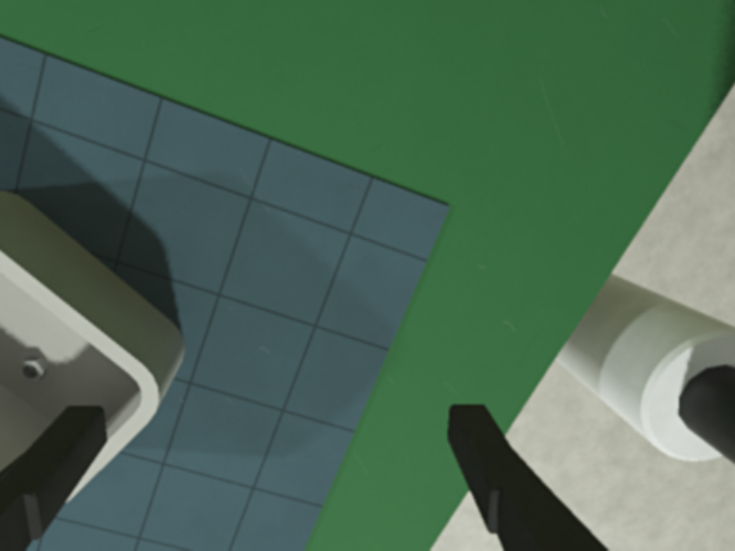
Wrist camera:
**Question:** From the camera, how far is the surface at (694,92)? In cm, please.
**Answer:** About 29.6 cm

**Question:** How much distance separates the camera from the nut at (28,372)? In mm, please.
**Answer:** About 280 mm

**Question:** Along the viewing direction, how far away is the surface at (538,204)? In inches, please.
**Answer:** About 11.9 in

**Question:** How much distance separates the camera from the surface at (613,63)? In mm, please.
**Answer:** About 286 mm

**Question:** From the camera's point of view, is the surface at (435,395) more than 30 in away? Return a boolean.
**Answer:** False

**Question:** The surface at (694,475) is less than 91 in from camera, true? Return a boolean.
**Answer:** True

